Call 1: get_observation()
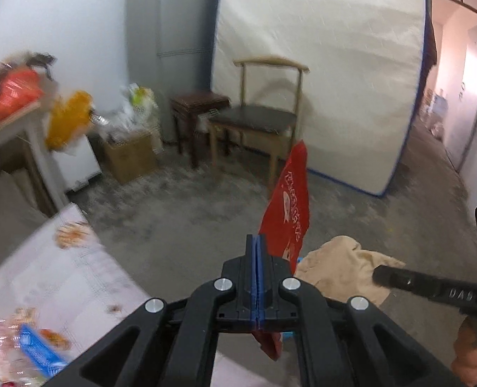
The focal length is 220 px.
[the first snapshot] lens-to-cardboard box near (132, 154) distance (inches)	49.0
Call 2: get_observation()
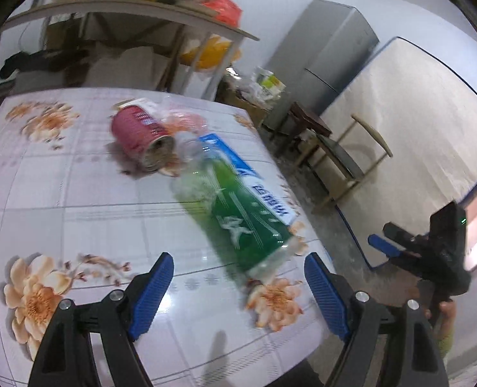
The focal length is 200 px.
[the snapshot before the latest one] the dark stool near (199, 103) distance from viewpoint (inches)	47.5
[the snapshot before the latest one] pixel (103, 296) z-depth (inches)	10.5
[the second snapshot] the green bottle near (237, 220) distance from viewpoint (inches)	8.5
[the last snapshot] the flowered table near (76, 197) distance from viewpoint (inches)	7.1
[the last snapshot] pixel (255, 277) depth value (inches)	9.0
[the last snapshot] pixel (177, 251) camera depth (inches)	8.3
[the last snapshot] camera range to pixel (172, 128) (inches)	11.9
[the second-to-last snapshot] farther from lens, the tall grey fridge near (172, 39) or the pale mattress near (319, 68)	tall grey fridge
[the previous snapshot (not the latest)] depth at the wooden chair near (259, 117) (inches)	42.3
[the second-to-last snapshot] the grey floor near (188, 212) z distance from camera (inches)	44.3
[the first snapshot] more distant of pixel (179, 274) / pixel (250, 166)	pixel (250, 166)
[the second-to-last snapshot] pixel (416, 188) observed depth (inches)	51.6
